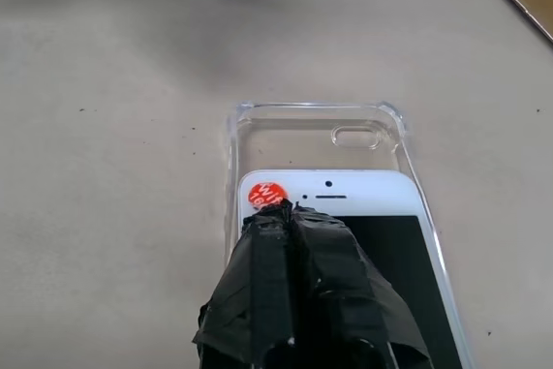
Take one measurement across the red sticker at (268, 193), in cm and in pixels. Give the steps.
Actual span ≈ 1.1 cm
Endpoints: (248, 199), (284, 189)
Span in the image = √((284 − 248)² + (199 − 189)²) = 37 px
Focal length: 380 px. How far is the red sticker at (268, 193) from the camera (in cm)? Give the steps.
Distance from the camera = focal length × actual span ÷ span in the image = 380 × 1.1 ÷ 37 = 11.3 cm
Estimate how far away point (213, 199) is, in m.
0.12
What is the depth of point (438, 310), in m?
0.10
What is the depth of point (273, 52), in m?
0.15
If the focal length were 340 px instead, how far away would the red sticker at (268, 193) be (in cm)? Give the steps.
Distance from the camera = focal length × actual span ÷ span in the image = 340 × 1.1 ÷ 37 = 10.1 cm
